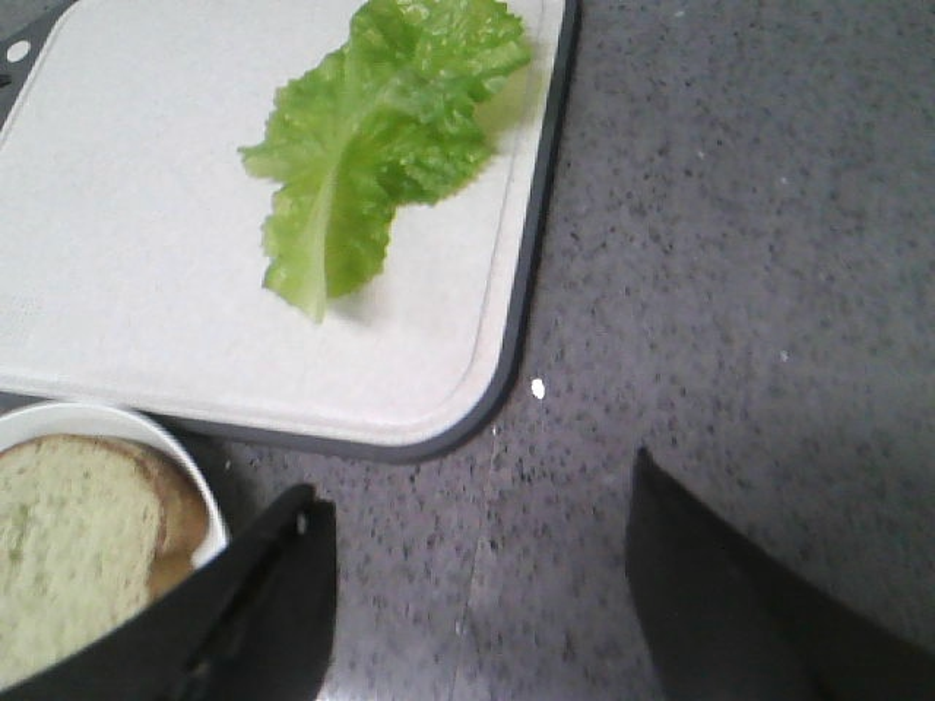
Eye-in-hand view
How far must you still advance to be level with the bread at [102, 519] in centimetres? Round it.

About 12 centimetres, forward only.

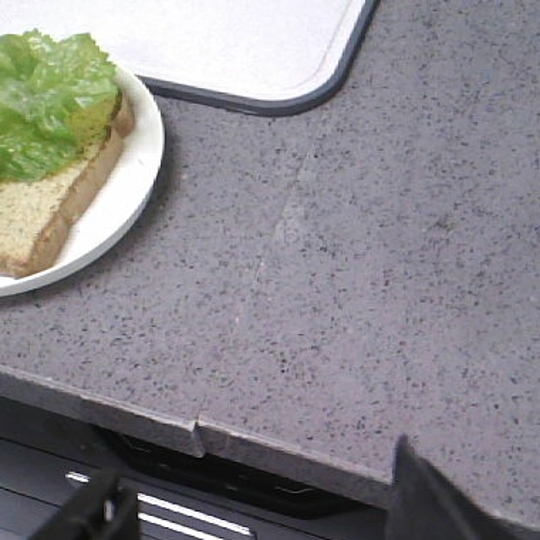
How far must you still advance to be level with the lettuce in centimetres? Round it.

About 28 centimetres, forward only.

